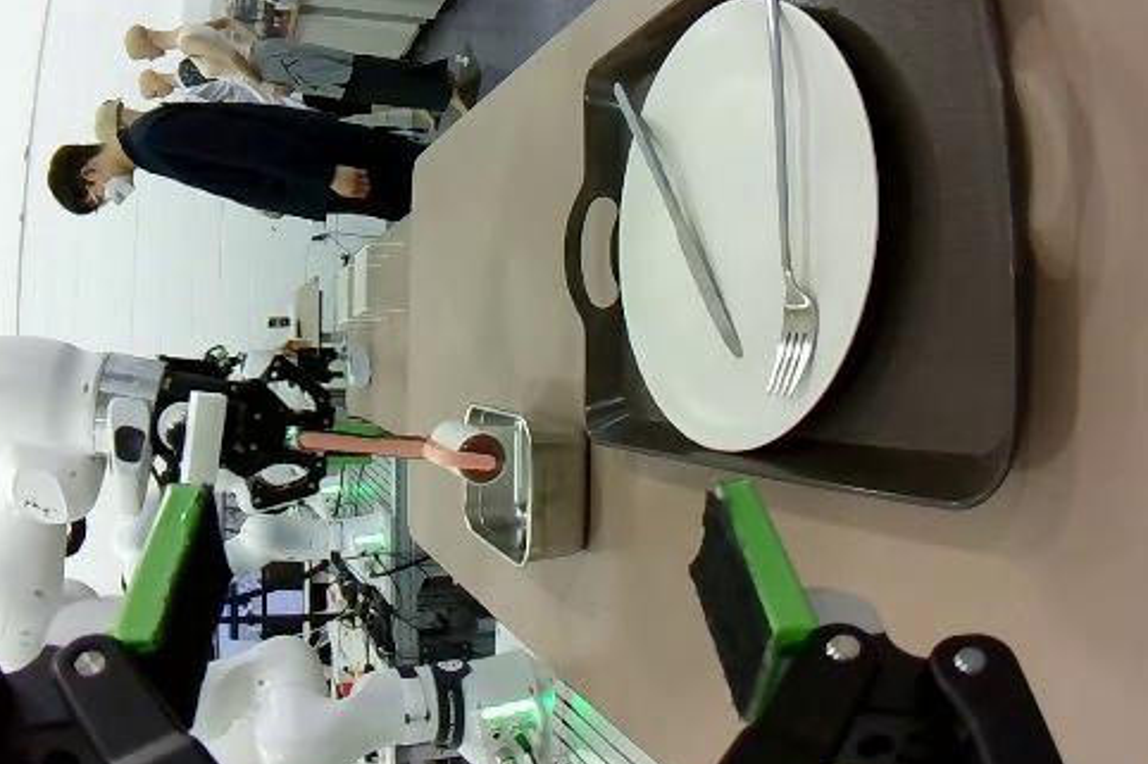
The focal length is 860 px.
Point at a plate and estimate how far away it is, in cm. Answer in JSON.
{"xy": [706, 110], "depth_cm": 52.1}
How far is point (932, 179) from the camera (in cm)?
35.5
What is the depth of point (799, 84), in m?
0.426
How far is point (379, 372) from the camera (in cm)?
245.8
